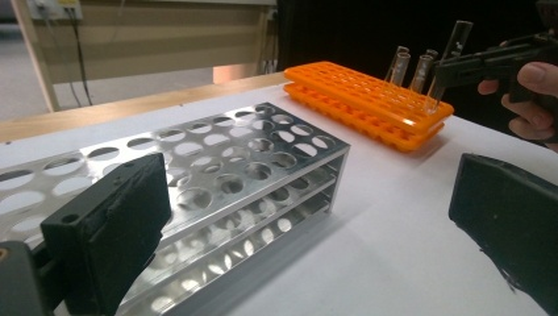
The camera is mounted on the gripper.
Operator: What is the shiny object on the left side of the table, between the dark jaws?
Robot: A metal test tube rack
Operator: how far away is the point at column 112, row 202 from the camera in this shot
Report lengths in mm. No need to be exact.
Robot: 65
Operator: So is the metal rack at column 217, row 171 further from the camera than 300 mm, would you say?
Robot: nope
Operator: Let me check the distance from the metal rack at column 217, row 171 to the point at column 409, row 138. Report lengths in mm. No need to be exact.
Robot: 286
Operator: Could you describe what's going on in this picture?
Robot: Two racks with round holes sit on a white tabletop, a shiny metal one in front and an orange one behind it. A few glass tubes stand in the orange rack, and a hand with a dark tool reaches in from the right. Dark gripper jaws frame the view on both sides.
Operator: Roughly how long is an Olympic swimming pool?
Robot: 50 metres
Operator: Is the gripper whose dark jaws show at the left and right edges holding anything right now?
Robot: No, its jaws are open and empty
